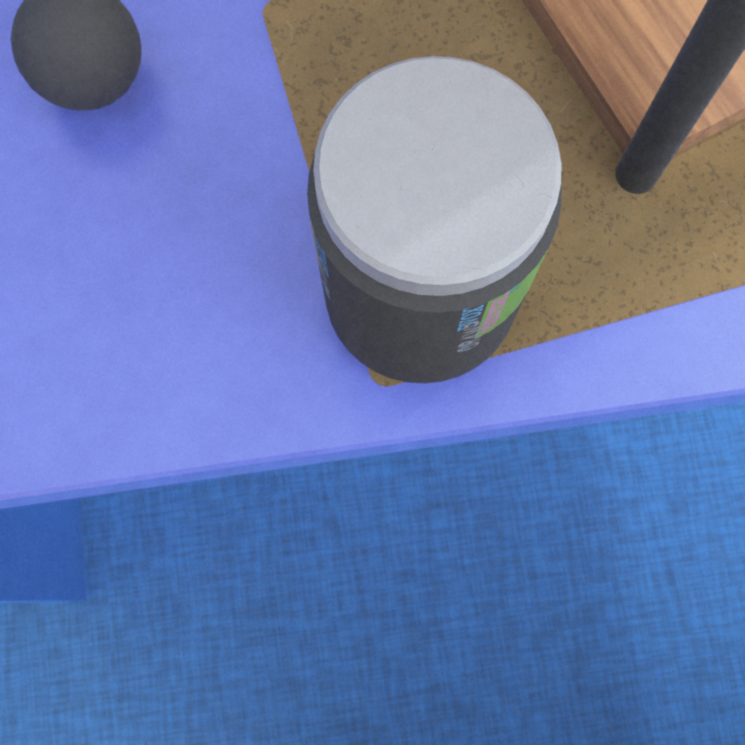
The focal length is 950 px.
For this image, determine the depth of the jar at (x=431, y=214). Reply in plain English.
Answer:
The depth is 300 mm.
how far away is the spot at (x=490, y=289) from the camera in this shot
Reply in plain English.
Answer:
Around 312 mm.
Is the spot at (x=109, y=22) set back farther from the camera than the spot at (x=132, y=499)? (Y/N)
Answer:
N
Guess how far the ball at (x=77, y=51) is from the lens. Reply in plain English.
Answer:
Roughly 407 mm from the viewpoint.
